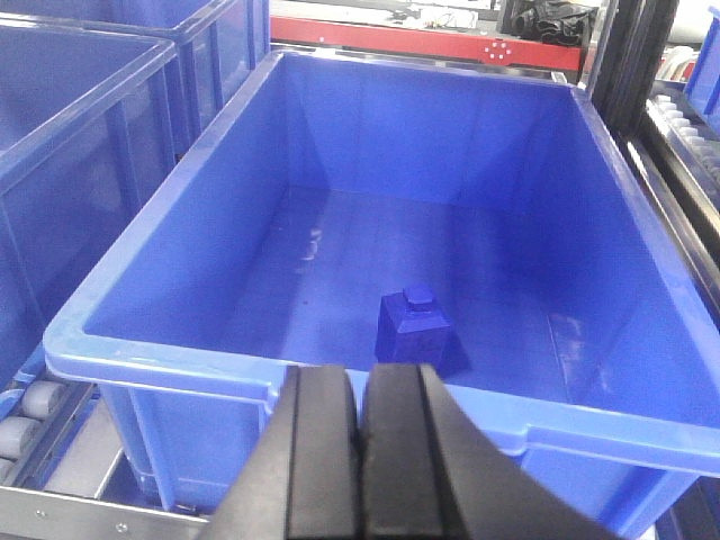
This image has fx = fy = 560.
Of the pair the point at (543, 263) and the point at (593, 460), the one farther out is the point at (543, 263).
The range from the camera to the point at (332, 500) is 74 mm.
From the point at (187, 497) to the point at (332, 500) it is 329 mm.
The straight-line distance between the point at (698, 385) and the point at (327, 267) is 365 mm.
